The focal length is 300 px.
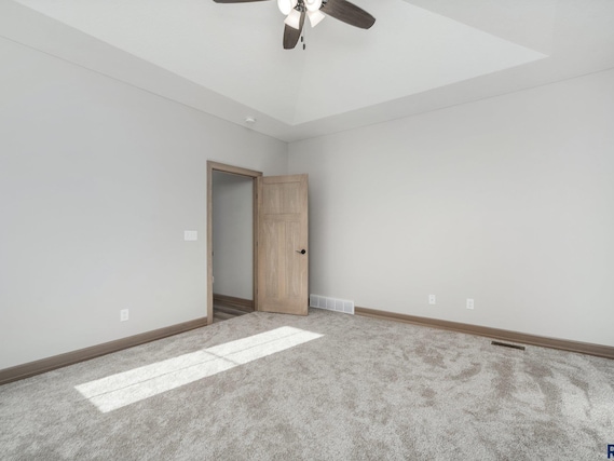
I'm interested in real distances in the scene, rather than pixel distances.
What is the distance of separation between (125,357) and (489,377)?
3.35 metres

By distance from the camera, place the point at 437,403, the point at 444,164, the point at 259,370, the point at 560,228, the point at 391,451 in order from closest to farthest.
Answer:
the point at 391,451
the point at 437,403
the point at 259,370
the point at 560,228
the point at 444,164

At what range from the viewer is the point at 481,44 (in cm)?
282

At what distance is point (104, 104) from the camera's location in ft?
9.99

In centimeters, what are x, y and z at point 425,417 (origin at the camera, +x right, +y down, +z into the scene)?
(78, 123, 197)

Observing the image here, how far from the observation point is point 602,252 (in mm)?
2939

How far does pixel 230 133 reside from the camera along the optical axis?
431cm

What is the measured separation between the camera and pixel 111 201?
10.2 ft

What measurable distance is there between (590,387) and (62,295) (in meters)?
4.55

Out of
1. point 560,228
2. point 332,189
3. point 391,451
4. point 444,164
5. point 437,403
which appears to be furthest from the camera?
point 332,189

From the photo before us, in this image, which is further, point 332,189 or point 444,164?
point 332,189

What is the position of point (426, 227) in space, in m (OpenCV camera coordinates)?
(1.59, -0.04, 3.96)

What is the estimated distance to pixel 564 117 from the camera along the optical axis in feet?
10.2

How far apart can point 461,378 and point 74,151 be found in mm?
4029

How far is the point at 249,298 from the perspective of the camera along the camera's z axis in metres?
5.10

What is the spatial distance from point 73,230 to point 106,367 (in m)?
1.30

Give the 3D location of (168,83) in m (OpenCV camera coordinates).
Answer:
(-1.48, -1.57, 3.22)

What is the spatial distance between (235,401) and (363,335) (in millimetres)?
1859

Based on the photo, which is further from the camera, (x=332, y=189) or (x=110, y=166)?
(x=332, y=189)

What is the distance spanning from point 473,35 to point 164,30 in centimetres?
283

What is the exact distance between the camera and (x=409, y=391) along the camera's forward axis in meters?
2.30

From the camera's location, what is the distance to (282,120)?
4293 millimetres
